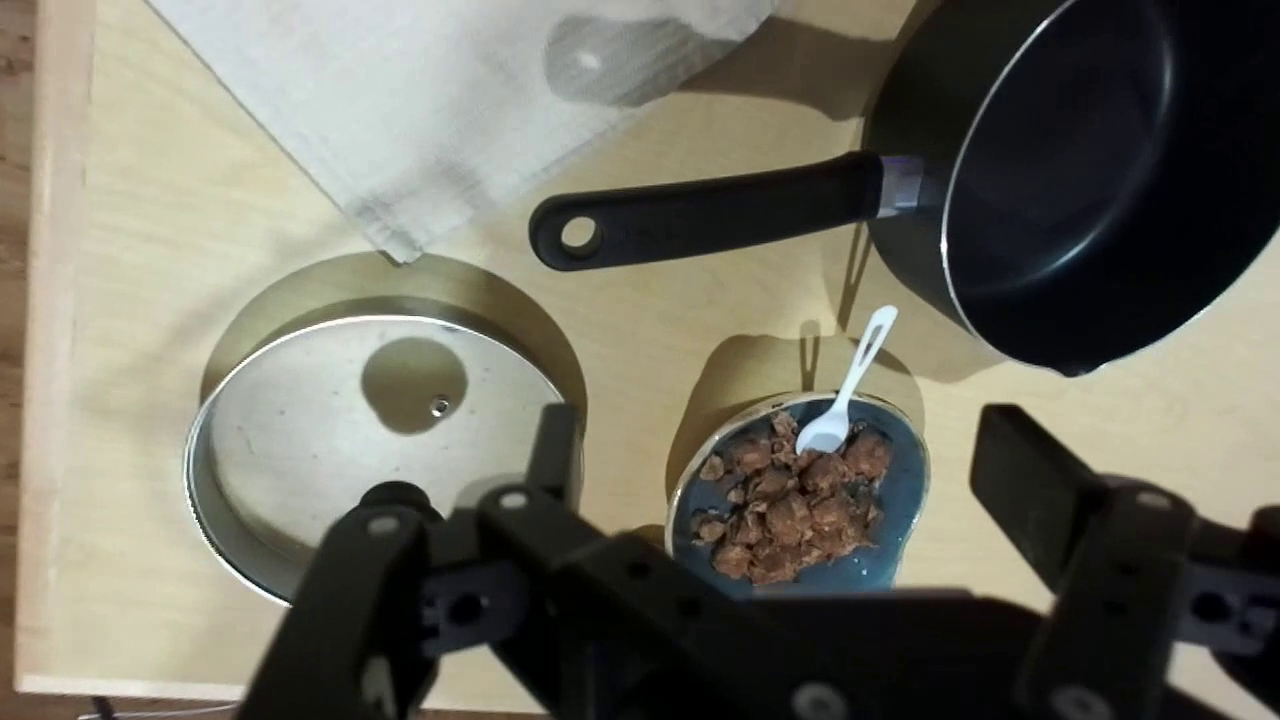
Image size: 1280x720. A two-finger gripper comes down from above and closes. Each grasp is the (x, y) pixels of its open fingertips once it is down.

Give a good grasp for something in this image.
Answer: [[406, 331], [409, 283]]

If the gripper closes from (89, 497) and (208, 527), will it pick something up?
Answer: No

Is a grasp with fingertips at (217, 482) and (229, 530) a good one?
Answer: No

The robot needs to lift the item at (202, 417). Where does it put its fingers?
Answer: [[168, 480], [260, 450]]

